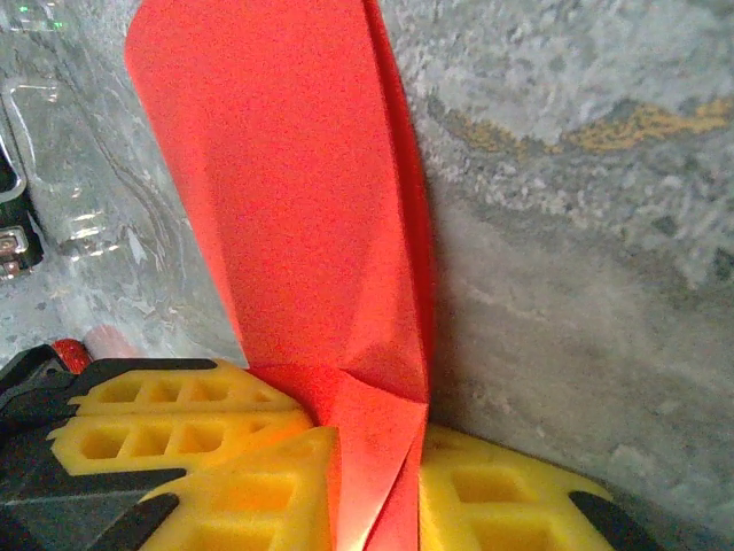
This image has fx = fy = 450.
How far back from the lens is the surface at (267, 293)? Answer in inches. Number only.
4.8
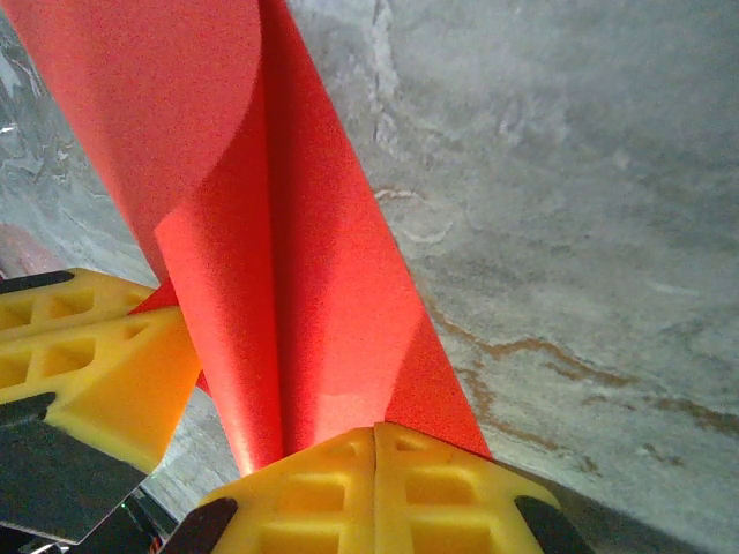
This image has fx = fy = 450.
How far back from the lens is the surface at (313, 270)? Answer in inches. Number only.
3.2
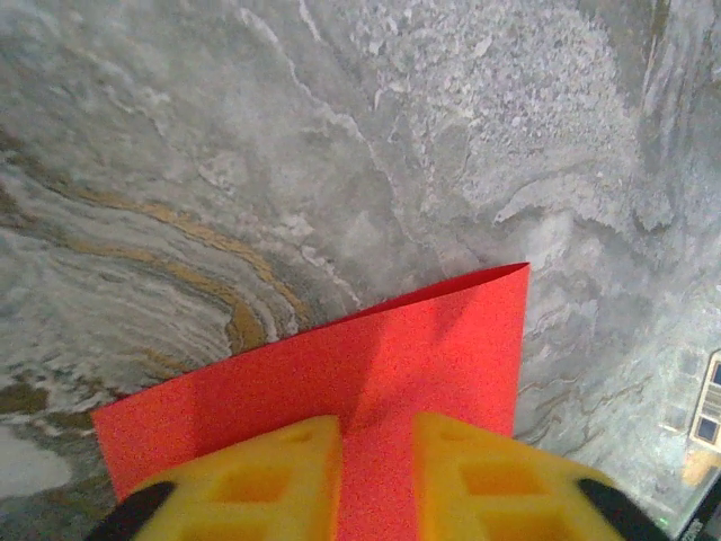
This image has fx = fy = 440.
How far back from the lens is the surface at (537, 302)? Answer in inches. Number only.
5.2
